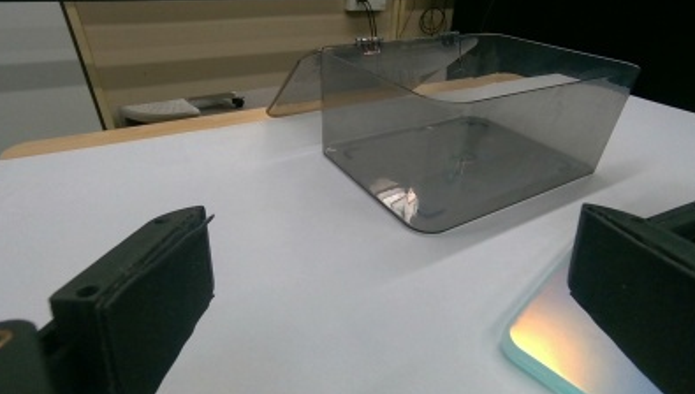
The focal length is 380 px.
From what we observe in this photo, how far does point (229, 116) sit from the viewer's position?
19.71 inches

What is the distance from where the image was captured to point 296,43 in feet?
4.766

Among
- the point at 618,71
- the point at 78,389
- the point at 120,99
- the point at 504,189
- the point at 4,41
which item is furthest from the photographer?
the point at 120,99

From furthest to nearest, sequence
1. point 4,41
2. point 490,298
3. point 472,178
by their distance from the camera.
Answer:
point 4,41, point 472,178, point 490,298

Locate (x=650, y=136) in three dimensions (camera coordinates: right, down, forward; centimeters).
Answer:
(35.8, -7.2, 44.7)

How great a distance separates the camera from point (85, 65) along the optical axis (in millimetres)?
1154

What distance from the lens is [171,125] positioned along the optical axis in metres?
0.472

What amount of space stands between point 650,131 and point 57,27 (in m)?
1.388

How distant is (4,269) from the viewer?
0.226m

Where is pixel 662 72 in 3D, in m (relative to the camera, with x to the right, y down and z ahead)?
(0.924, -0.364, 1.109)

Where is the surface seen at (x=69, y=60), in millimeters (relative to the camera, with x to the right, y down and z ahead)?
(-821, -403, 1114)

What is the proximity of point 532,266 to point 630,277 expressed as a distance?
185 mm

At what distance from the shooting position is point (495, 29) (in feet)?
4.706

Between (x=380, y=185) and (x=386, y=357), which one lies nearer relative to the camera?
(x=386, y=357)

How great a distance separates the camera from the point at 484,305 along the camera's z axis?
0.217m

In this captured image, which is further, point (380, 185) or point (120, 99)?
point (120, 99)

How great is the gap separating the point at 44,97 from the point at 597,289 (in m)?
1.455

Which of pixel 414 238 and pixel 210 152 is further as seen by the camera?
pixel 210 152

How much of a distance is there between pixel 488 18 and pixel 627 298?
1.560 meters

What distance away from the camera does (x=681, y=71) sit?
1067mm

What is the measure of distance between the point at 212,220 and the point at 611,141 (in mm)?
435

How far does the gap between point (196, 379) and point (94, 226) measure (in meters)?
0.155

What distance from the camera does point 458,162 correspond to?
24.1 cm
